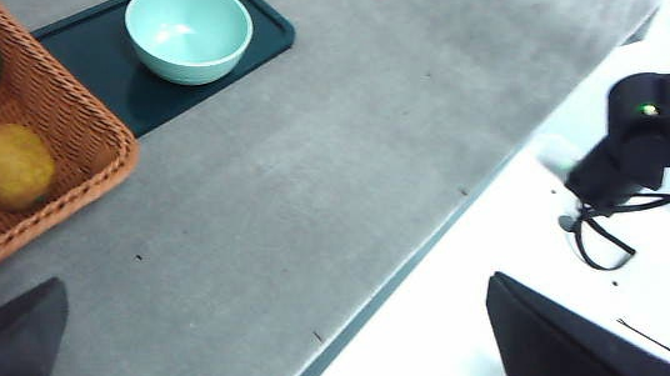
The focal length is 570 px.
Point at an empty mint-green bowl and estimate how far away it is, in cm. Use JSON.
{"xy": [189, 29], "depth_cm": 61.0}
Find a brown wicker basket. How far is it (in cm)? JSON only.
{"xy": [84, 110], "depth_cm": 46.3}
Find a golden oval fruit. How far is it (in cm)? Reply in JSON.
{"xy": [14, 168], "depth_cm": 42.6}
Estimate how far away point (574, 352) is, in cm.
9.0
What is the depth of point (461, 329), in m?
0.48
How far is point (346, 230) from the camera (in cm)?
51.5
